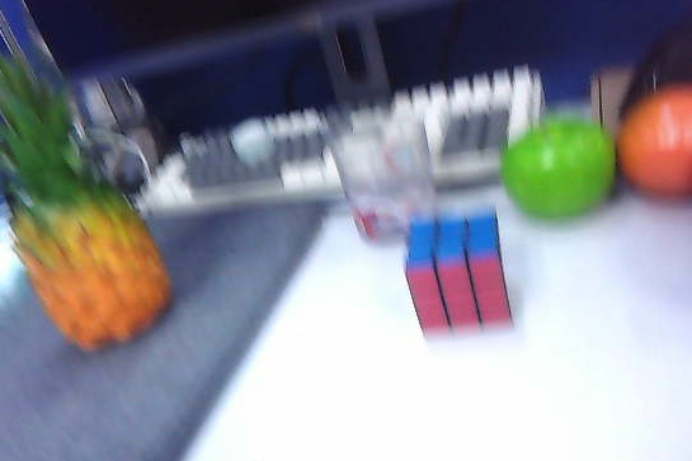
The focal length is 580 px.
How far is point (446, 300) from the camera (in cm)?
37.1
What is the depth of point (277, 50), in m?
0.712
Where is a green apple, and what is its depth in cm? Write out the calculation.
Position in the image: (558, 170)
Edges: (558, 120), (558, 216)
Span in the image = 216 - 120 = 96 px
Actual span ~ 7.4 cm
Depth = focal length * actual span / span in the image = 580 * 7.4 / 96 = 44.7 cm
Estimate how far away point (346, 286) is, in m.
0.471
